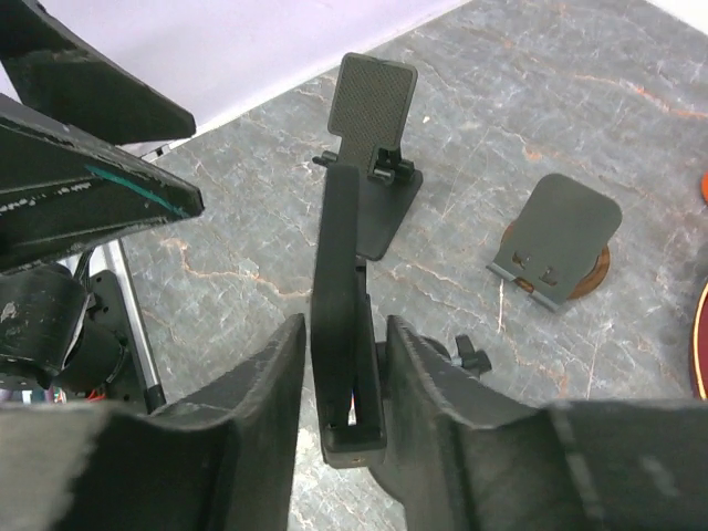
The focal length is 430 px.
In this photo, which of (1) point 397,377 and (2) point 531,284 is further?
(2) point 531,284

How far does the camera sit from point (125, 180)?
15.8cm

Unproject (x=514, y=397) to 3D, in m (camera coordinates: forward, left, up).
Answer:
(0.347, -0.131, -0.106)

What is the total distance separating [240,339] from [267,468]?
338 mm

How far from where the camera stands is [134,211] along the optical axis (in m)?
0.166

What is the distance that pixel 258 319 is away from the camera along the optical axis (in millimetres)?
416

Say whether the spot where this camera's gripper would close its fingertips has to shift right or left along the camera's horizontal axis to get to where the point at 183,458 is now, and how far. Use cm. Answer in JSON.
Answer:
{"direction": "left", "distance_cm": 1.6}

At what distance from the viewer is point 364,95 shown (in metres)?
0.358

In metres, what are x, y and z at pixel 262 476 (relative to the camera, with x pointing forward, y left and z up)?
(0.079, 0.016, -0.039)

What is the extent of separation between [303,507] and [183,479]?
32.8 cm

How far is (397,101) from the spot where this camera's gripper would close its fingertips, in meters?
0.254

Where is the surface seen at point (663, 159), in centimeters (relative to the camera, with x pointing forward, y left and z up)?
(42.6, -31.0, 10.6)

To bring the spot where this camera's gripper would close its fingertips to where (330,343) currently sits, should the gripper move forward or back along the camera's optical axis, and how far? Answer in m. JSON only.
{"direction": "back", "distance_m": 0.031}

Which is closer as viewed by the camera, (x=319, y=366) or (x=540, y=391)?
(x=319, y=366)

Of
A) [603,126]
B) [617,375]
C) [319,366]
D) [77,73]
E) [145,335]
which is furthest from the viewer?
[603,126]

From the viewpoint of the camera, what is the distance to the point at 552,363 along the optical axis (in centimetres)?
35.5

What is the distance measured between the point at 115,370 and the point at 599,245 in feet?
1.400

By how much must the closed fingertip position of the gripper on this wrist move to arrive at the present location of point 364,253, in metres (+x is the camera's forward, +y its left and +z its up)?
(0.274, -0.014, 0.033)

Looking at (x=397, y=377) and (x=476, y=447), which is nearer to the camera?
(x=476, y=447)

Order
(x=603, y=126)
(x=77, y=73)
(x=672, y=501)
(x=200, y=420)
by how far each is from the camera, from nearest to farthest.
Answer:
(x=672, y=501), (x=200, y=420), (x=77, y=73), (x=603, y=126)

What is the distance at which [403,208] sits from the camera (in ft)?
1.447

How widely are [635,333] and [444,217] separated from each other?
19.4 cm

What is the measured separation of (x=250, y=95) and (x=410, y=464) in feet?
2.046

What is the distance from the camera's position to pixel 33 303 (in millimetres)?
303

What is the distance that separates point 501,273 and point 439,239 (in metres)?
0.072

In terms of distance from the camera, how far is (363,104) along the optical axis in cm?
36.1

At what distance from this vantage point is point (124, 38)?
0.496m
